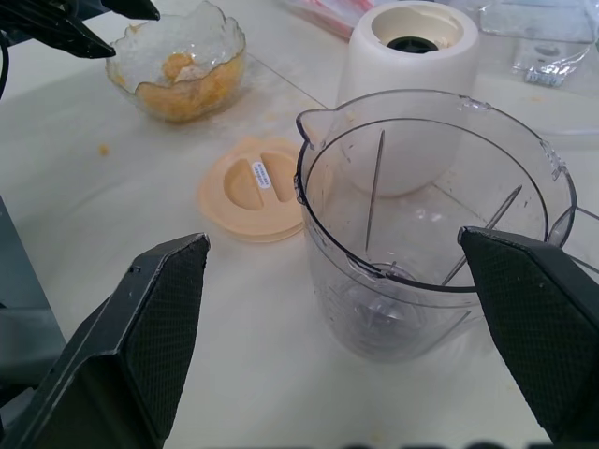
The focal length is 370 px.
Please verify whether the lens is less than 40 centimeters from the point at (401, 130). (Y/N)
Y
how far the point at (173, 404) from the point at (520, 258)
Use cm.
7.6 centimeters
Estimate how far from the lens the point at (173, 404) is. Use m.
0.072 meters
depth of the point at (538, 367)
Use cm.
7.0 centimeters
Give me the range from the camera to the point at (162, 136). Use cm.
43.9 centimeters
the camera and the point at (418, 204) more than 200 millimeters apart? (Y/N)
Y
